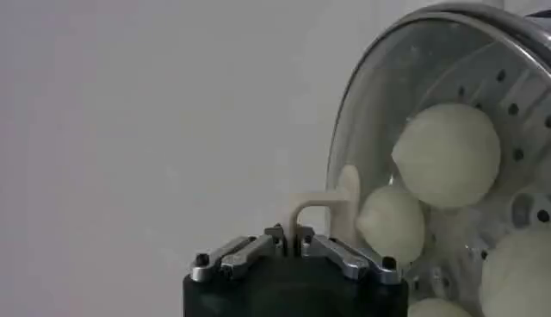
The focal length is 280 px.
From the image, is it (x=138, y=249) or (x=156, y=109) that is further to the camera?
(x=138, y=249)

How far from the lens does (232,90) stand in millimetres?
440

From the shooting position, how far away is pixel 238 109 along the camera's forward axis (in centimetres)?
45.0

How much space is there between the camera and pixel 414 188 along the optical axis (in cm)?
21.5

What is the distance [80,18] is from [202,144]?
243mm

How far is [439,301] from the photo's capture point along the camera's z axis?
217 millimetres

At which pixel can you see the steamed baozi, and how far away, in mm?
[447, 154], 186 mm

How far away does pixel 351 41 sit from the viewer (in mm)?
433

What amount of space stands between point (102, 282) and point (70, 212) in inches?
5.63

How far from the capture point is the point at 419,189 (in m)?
0.210

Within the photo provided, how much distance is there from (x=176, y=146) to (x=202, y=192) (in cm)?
9.0

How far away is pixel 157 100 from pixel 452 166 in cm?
39.8

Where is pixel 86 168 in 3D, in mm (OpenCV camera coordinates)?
(-301, 15, 454)

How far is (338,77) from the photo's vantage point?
1.460 feet

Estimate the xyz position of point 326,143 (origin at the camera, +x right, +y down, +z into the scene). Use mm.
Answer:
(89, -26, 475)

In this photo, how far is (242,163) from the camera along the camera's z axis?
1.575 ft

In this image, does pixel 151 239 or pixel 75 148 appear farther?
pixel 151 239
